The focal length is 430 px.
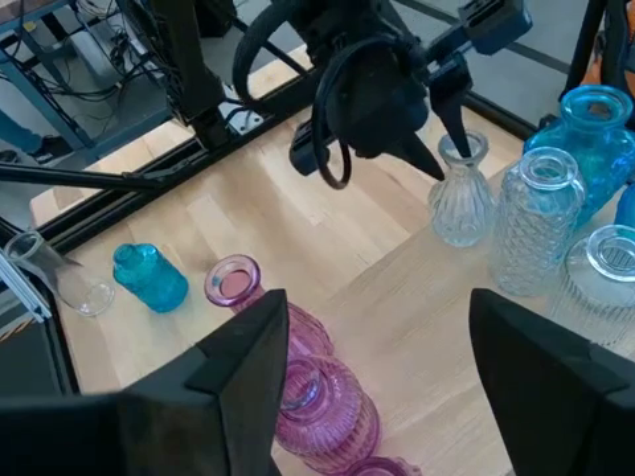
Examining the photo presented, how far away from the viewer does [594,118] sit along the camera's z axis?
29.7cm

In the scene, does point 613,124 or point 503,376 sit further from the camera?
point 613,124

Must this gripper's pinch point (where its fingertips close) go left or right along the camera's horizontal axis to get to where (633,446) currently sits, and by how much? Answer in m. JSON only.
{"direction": "right", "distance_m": 0.018}

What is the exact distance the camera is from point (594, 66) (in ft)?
4.703

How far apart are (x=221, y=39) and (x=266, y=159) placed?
2.309 metres

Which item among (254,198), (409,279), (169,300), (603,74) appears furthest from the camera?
(603,74)

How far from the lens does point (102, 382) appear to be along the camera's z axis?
1.892 ft

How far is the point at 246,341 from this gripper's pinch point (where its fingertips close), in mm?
43

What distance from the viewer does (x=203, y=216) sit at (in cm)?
71.1

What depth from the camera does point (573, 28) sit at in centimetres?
207.3

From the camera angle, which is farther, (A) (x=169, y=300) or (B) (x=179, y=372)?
(A) (x=169, y=300)

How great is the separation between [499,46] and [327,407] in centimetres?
23.6

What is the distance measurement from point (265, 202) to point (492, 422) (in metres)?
0.481

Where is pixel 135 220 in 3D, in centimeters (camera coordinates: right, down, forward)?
(-30.4, -3.0, 74.5)

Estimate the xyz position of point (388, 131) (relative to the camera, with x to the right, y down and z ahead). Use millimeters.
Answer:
(42, -63, 252)

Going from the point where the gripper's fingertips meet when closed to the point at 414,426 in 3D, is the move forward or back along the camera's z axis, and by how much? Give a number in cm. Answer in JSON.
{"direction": "forward", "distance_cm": 21.1}

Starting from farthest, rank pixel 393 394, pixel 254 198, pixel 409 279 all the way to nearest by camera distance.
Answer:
pixel 254 198
pixel 409 279
pixel 393 394

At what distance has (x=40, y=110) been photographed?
1.805m

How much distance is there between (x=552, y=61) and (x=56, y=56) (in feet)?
9.403

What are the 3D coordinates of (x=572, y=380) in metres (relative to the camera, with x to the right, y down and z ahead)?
(0.036, 0.020, 0.059)

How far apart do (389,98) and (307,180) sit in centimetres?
47.2

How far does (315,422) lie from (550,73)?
216.8 centimetres

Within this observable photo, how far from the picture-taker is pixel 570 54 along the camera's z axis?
1.955m

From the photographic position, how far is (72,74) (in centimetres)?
267.8

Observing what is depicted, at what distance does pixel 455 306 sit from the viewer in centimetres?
36.7

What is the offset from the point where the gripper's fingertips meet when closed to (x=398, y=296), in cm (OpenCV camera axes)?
(5.6, 3.5, 27.8)

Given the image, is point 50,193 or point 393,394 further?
point 50,193
